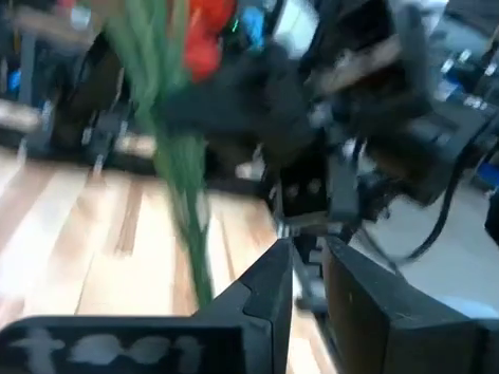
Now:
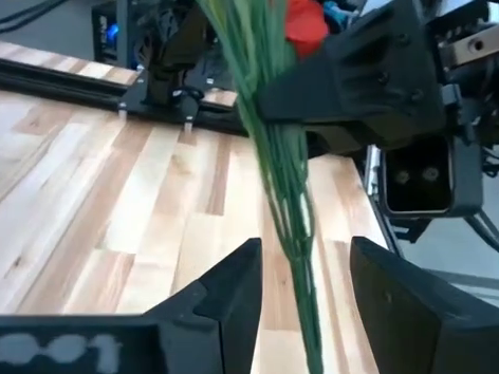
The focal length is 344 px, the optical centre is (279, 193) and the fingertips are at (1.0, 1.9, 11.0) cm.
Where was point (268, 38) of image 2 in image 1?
[164, 57]
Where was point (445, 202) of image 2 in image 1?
[325, 205]
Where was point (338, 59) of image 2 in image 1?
[228, 86]
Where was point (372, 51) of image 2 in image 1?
[257, 81]
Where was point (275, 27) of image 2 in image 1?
[173, 54]
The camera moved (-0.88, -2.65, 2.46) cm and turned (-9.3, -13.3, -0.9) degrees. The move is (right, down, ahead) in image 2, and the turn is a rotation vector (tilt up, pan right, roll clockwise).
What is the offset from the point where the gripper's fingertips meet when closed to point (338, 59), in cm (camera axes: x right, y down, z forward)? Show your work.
Same point in image 1: (228, 86)
Lens distortion: small
With the camera's turn undone = (228, 86) rotated by (9.3, 13.3, 0.9) degrees = (310, 22)
Disparity in y = 22 − 59 = -37 px
Pixels from centre = 22 − 193 = -171 px
Depth = (focal length × move down − pixels from centre × move ahead) / disparity = (344 × (-2.65) − (-171) × 2.46) / (-37) = (-911.6 − (-420.66)) / (-37) = -490.94 / (-37) = 13.3 cm
Right of the camera = (x − centre x) × depth / focal length = (338 − 279) × 13.3 / 344 = 2.3 cm
Down from the camera = (y − centre y) × depth / focal length = (59 − 193) × 13.3 / 344 = -5.2 cm
Offset = (right, down, depth) − fingertips = (2.3, -5.2, 13.3) − (1.0, 1.9, 11.0) = (1.3, -7.1, 2.3) cm
Would the fingertips close on that exact spot? no
